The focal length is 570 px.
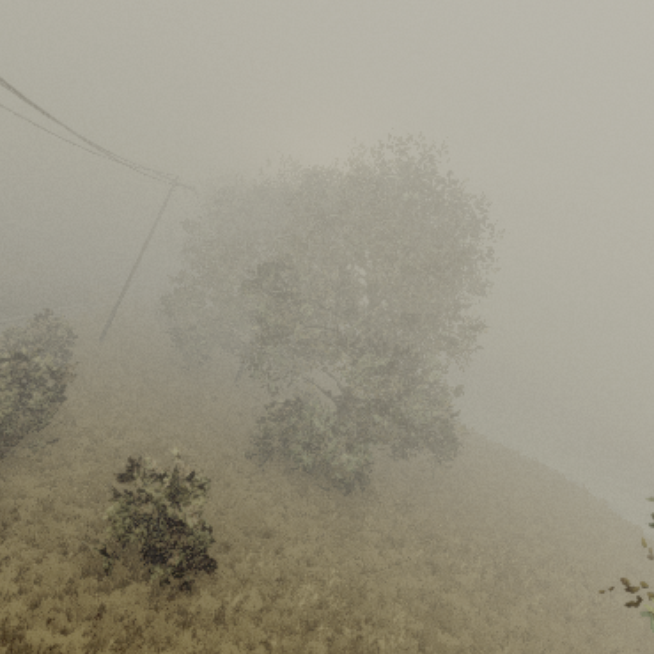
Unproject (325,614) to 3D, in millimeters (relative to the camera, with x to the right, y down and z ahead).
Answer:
(16, 7128, 15205)

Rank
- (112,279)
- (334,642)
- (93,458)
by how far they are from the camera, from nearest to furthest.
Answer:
(334,642)
(93,458)
(112,279)

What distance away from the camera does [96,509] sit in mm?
17493

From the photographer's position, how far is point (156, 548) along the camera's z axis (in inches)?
600

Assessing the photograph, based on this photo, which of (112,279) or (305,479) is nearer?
(305,479)

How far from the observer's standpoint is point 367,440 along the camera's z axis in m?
23.9

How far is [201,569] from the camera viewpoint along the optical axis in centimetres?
1509

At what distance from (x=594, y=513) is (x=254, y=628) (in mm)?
24598

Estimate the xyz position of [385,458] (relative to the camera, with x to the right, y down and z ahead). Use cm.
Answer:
(312, 665, 3018)

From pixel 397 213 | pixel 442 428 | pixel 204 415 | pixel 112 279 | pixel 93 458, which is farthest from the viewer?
pixel 112 279

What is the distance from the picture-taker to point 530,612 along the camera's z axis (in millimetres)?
18113

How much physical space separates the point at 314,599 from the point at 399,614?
2.24 metres

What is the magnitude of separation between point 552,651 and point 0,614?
45.5ft

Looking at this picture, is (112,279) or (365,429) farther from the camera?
(112,279)

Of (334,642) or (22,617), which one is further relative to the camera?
(334,642)

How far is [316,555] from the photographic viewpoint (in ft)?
59.4

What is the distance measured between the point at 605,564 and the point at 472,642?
472 inches

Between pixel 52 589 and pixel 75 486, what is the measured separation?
17.2 feet

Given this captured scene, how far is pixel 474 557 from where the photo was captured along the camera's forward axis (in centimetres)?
2159
